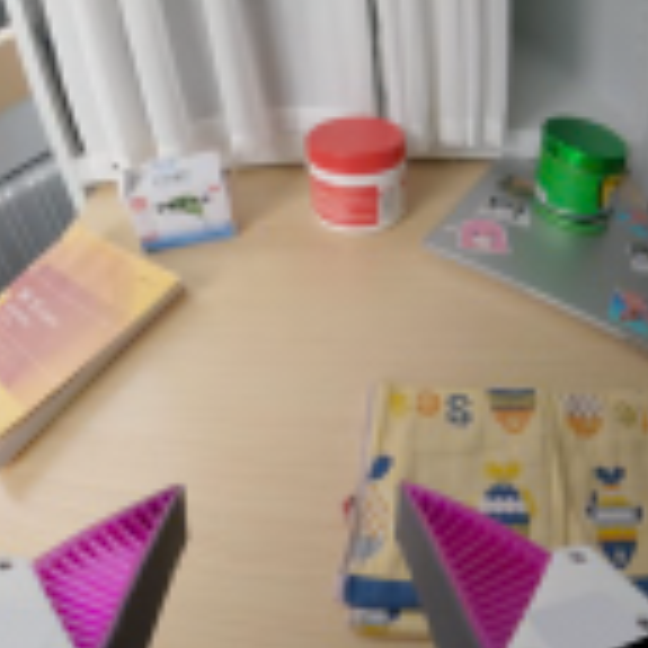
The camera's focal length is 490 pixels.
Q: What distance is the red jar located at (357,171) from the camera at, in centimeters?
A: 43.1 cm
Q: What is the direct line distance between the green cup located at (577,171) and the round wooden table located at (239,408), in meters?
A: 0.361 m
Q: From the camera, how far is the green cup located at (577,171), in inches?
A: 15.7 in
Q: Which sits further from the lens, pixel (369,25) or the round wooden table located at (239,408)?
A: pixel (369,25)
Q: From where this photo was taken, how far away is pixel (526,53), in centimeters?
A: 76.6 cm
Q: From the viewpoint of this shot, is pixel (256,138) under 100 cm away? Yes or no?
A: yes
